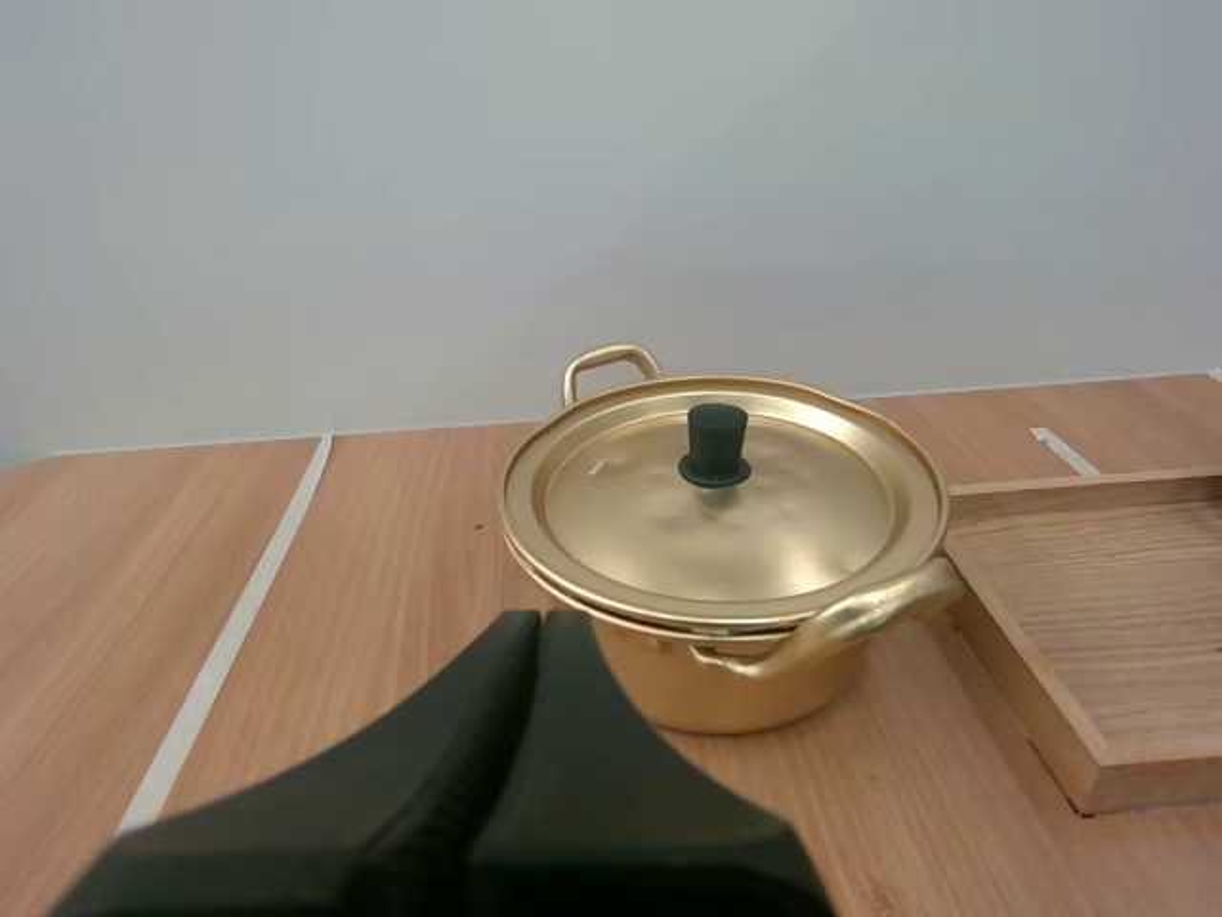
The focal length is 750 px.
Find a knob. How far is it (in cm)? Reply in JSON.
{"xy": [716, 446], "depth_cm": 27.3}
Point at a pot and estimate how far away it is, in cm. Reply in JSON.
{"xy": [736, 684], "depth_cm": 24.3}
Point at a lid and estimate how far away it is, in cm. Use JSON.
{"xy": [726, 512], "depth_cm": 26.4}
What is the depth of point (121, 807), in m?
0.257
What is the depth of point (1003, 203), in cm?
44.7
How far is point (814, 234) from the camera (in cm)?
44.7
